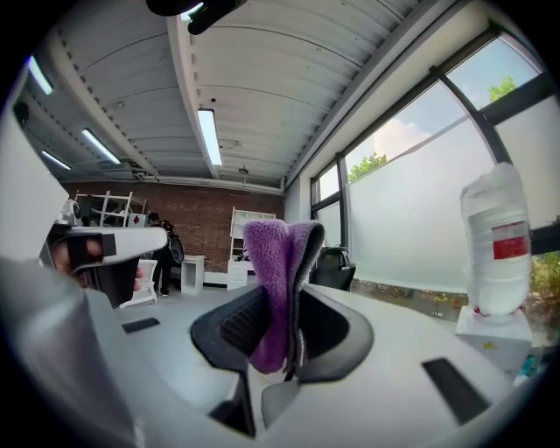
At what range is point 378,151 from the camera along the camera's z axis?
1244mm

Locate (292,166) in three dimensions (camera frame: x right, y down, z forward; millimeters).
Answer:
(187, -1200, 2833)

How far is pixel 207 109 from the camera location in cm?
110.9

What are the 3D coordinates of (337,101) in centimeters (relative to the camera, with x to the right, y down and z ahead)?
(66.1, -147.8, 125.1)

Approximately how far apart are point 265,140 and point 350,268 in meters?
2.256

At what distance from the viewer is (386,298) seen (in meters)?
0.994

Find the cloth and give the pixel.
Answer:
(275,258)

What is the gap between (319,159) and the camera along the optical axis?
2098mm

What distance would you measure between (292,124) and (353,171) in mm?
1134

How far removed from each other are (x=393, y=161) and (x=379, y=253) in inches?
37.77

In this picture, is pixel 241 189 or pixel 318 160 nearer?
pixel 318 160

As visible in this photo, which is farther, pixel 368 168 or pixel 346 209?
pixel 346 209

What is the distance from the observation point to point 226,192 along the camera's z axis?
3.191 meters

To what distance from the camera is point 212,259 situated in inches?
110.55

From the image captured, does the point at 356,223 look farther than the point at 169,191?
No

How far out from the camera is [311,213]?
260.8cm

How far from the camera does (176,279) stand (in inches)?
91.31

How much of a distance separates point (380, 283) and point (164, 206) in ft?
14.448
